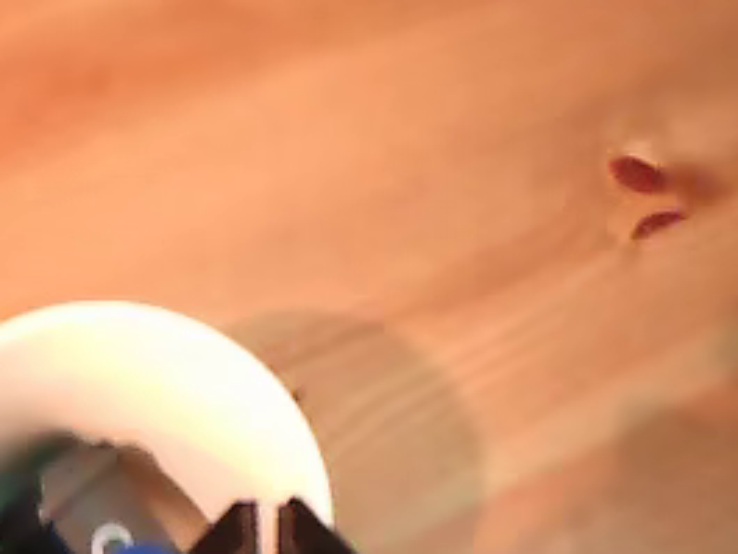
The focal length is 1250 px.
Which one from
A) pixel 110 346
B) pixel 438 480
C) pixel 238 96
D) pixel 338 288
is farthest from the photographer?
pixel 238 96

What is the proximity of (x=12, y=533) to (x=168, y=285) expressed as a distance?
0.09m

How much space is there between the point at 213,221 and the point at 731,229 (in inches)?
5.94

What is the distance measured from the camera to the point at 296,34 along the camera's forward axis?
0.39m

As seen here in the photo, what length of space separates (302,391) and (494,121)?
0.362ft

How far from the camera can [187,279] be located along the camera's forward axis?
337 millimetres

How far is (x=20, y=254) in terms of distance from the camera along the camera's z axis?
13.03 inches

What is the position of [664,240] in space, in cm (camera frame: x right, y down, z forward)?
(8.4, -1.0, 37.4)

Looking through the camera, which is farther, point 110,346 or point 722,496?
point 722,496

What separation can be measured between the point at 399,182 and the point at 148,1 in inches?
3.83

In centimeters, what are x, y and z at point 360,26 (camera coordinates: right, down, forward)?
(-0.3, -7.8, 39.3)

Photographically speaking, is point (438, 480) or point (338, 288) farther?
point (338, 288)

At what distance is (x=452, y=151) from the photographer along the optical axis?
376mm

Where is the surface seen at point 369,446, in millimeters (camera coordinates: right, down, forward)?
(0, 43, 324)

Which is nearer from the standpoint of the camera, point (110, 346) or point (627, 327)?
point (110, 346)

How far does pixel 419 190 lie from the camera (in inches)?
14.44

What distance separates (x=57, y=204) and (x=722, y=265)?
18.9 centimetres

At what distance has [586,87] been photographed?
39.8 centimetres

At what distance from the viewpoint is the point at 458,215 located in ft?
1.20

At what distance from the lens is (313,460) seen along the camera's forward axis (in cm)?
23.1

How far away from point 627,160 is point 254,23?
12.0cm

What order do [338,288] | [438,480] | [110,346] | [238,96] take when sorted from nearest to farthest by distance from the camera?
[110,346], [438,480], [338,288], [238,96]

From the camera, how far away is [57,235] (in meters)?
0.34
